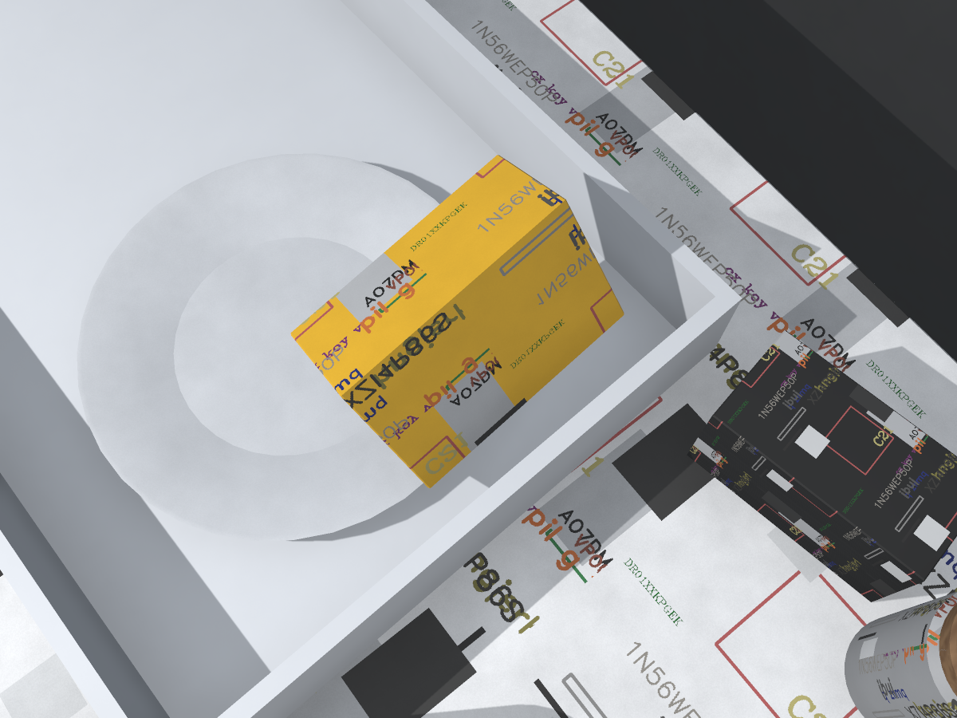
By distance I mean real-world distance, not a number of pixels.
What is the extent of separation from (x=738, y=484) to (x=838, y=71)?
66.1 centimetres

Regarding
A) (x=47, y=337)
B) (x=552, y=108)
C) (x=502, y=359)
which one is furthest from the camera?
(x=552, y=108)

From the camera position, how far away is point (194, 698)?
0.553 m

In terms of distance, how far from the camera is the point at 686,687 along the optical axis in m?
0.554

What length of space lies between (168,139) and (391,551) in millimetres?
333

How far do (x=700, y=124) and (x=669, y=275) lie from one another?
158 mm

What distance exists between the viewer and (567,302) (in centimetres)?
54.2

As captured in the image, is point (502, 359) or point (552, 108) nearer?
point (502, 359)

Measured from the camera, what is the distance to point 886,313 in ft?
2.085

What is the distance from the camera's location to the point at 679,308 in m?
0.608

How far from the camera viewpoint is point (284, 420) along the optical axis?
0.609 m

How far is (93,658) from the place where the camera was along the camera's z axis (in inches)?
19.77

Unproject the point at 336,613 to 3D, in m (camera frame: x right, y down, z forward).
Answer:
(-0.082, 0.147, 0.569)

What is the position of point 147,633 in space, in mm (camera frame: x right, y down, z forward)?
(-191, 158, 567)

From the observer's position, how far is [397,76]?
2.319 feet

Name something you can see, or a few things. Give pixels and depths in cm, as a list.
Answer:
- plate (228, 355): 62.5 cm

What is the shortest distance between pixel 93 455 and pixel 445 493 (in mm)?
218

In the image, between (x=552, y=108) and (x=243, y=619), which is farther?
(x=552, y=108)
